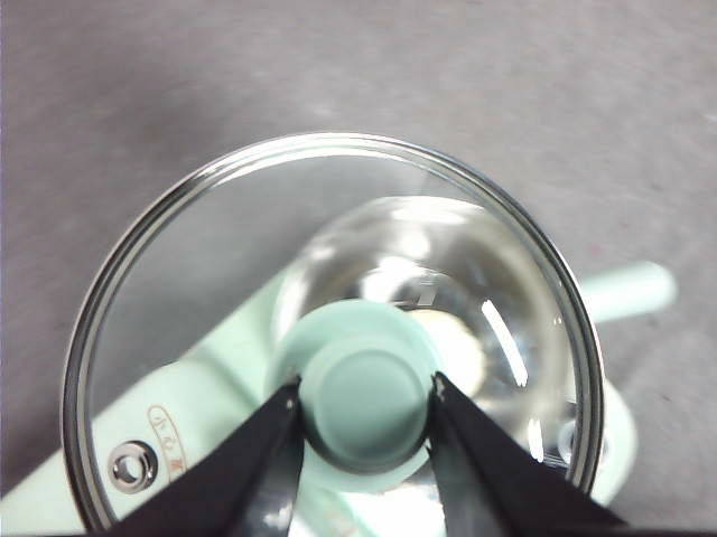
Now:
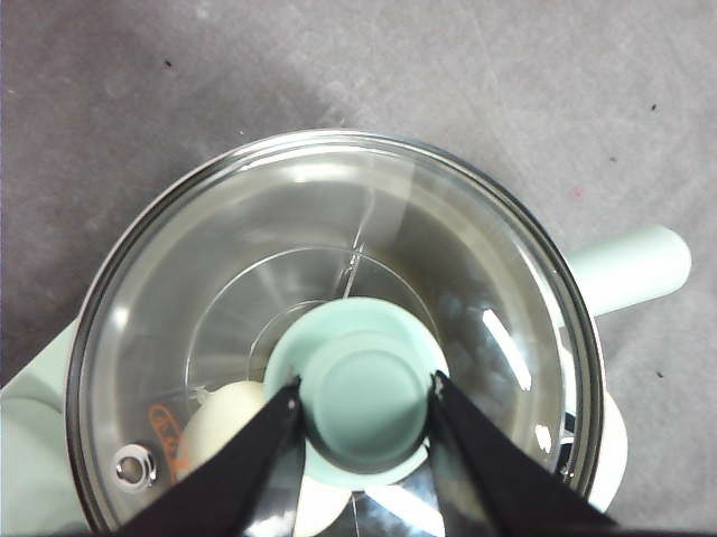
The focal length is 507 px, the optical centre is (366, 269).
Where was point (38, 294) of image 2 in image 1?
[199, 297]
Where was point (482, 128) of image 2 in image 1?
[522, 197]
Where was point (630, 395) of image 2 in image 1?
[640, 412]
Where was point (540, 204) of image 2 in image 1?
[567, 256]
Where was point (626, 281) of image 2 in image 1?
[625, 297]
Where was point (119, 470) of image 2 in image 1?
moved
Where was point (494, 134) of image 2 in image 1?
[531, 202]
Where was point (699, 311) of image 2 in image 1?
[698, 349]
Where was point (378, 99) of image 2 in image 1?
hidden
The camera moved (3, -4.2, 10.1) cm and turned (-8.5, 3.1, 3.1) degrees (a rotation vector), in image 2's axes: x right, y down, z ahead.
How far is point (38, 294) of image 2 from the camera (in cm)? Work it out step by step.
Match in image 1: (199, 297)
Lens distortion: small
With the camera's turn undone = (199, 297) rotated by (8.5, -3.1, -3.1) degrees = (167, 231)
Parallax in x = 167 - 38 = 129 px
Pixels from centre = 167 - 366 = -199 px
Depth = (focal length * move right - pixels from centre * move ahead) / parallax = (507 * 3 - (-199) * 10.1) / 129 = (1521 - (-2009.9)) / 129 = 3530.9 / 129 = 27.4 cm
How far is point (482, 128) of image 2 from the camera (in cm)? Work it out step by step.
Match in image 1: (522, 197)
Lens distortion: small
With the camera's turn undone = (522, 197) rotated by (8.5, -3.1, -3.1) degrees = (491, 112)
Parallax in y = 112 - 128 = -16 px
Pixels from centre = 112 - 269 = -157 px
Depth = (focal length * move down - pixels from centre * move ahead) / parallax = (507 * (-4.2) - (-157) * 10.1) / (-16) = (-2129.4 - (-1585.7)) / (-16) = -543.7 / (-16) = 34.0 cm
